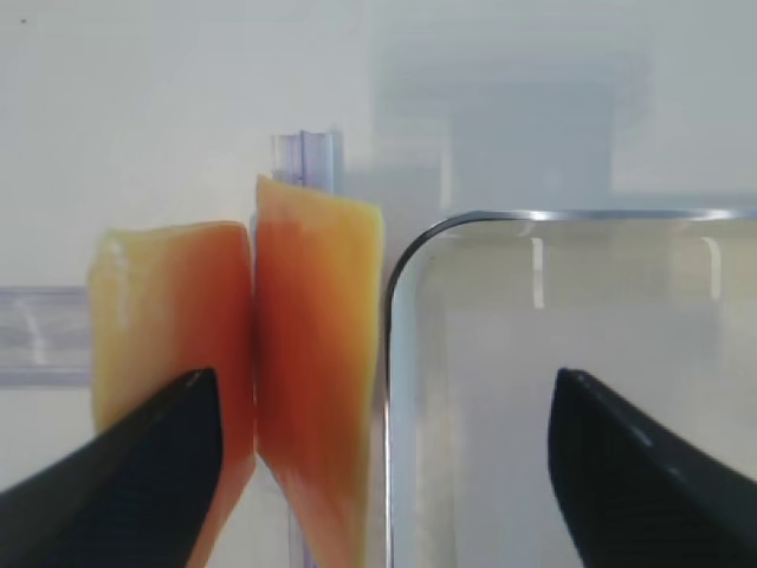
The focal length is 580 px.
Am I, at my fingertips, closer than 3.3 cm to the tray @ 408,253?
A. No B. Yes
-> A
